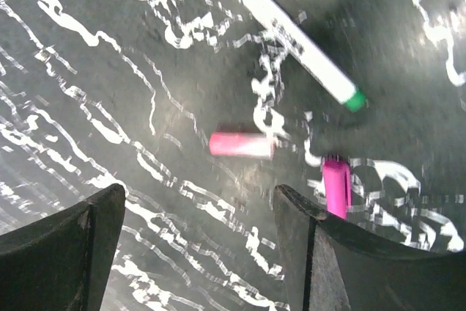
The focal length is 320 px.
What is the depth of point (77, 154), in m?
0.268
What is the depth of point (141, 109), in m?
0.217
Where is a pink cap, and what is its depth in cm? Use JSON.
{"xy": [240, 144], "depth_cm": 19.6}
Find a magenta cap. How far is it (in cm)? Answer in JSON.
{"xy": [336, 187], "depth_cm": 18.4}
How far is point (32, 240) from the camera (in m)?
0.081
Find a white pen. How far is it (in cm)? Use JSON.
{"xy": [301, 44], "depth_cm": 14.9}
